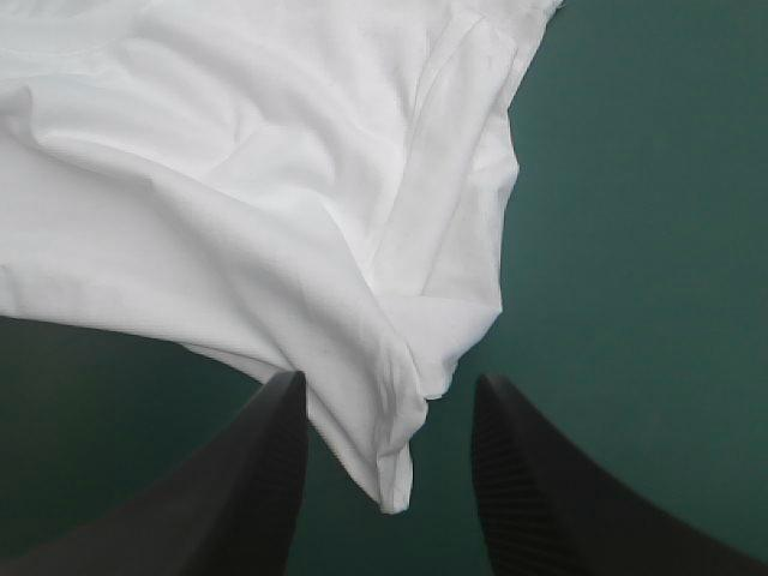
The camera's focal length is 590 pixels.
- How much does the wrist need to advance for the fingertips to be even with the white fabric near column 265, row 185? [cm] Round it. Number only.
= 22
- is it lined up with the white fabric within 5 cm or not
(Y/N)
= N
